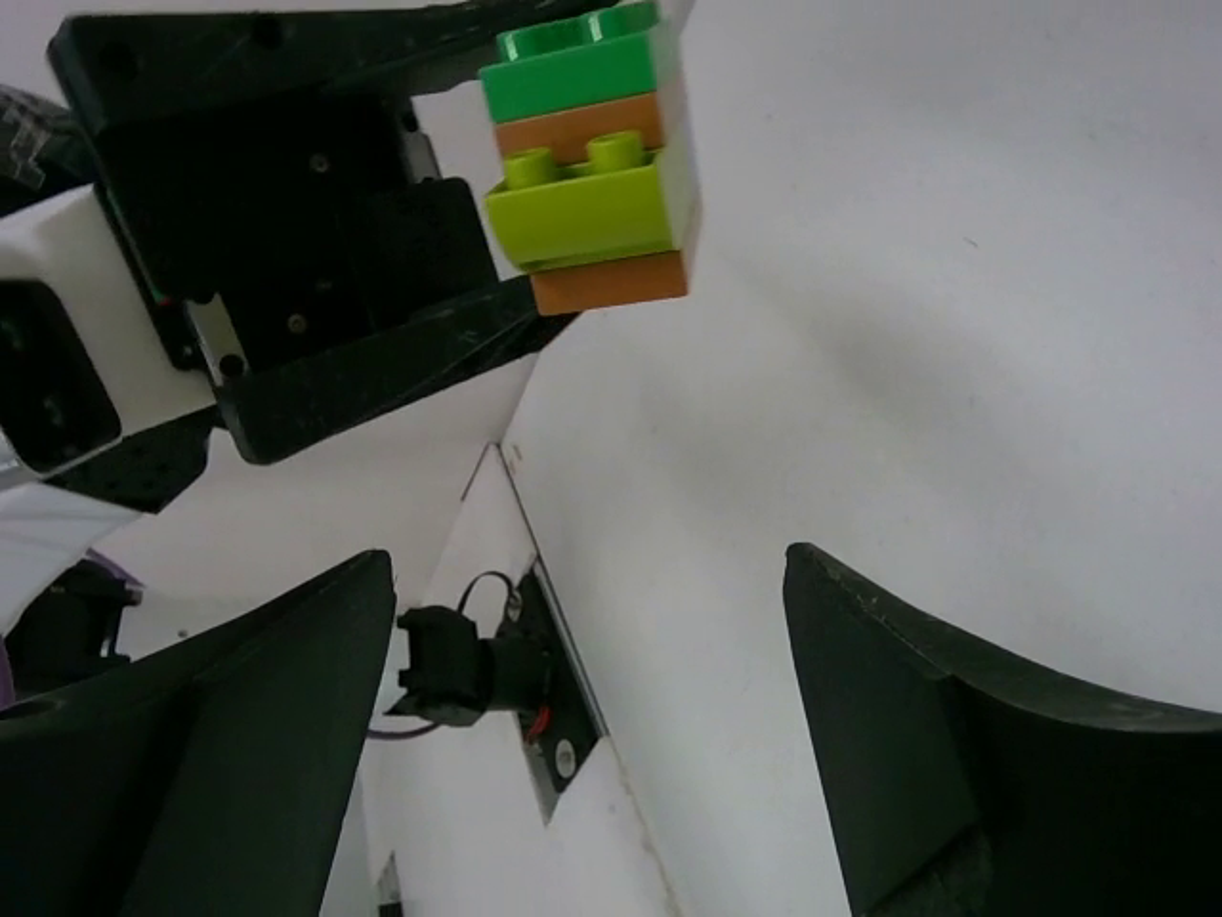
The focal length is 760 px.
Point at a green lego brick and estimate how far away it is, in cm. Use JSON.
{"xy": [625, 201], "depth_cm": 13.4}
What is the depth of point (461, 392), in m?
0.803
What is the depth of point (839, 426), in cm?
42.8
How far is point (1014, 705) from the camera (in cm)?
7.1
